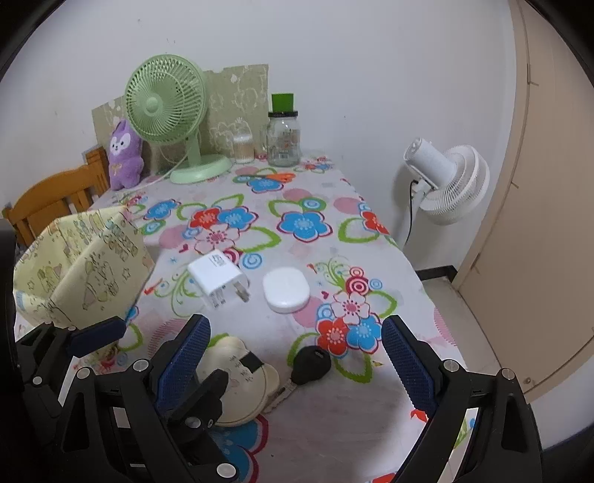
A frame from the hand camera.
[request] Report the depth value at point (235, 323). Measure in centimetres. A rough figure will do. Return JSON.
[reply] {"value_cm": 21}
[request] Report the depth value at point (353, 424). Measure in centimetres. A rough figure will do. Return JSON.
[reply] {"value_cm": 14}
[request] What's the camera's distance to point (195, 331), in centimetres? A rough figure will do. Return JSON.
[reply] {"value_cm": 9}
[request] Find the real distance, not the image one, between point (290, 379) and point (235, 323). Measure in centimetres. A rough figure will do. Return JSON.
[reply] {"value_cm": 8}
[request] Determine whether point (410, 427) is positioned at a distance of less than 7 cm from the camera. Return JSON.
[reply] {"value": false}
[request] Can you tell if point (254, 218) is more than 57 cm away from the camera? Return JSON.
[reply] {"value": false}
